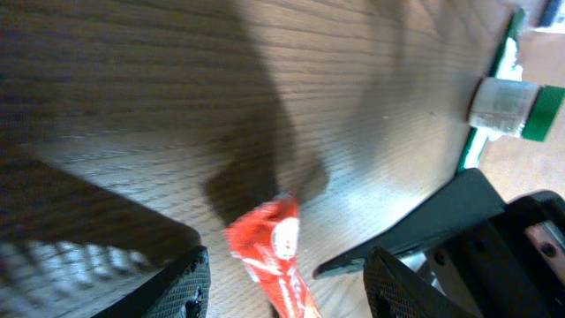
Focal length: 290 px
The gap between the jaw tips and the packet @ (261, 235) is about 0.011 m.
